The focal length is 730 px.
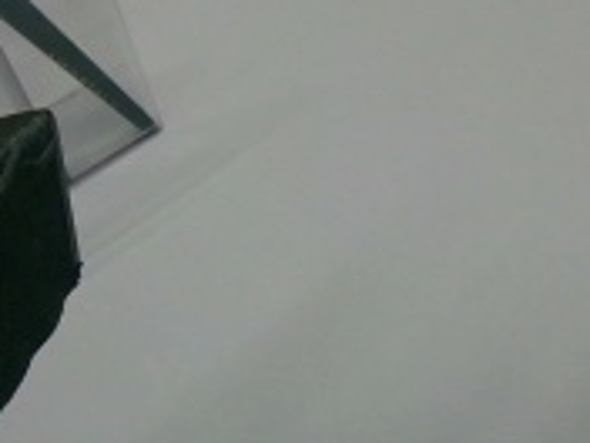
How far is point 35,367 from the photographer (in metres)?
0.213

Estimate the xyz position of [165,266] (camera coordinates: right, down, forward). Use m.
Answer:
(-0.039, 0.014, 0.232)

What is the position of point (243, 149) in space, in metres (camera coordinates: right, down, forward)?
(-0.018, -0.027, 0.269)

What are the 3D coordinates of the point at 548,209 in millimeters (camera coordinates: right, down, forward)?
(77, -4, 216)

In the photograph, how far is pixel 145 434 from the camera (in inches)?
7.46

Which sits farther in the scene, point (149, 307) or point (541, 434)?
point (149, 307)

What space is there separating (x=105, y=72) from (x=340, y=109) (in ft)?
0.280

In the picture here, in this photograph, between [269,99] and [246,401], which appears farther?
[269,99]

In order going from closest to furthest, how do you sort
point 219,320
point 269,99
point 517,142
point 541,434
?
point 541,434 < point 219,320 < point 517,142 < point 269,99

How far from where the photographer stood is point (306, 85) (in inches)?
11.49

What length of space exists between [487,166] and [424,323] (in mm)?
67

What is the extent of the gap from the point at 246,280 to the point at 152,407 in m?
0.046

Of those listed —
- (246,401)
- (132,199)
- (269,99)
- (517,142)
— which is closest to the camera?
(246,401)

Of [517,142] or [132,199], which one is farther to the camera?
[132,199]

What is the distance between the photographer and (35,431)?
0.197 m

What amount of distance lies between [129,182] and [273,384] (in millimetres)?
108

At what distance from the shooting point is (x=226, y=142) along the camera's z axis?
0.274m

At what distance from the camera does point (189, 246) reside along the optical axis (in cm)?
23.7

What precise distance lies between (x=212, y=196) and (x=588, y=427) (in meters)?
0.142

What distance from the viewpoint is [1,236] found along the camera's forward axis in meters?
0.078

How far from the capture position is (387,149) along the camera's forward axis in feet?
0.827

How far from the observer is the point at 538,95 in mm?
257

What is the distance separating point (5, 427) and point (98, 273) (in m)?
0.054
